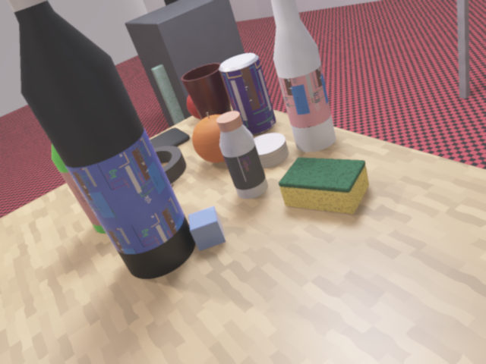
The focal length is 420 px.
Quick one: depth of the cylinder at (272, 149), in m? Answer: 0.599
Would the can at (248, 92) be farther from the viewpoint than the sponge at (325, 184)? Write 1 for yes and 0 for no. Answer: 1
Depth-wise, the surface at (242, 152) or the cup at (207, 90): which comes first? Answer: surface at (242, 152)
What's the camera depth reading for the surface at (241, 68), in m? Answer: 0.644
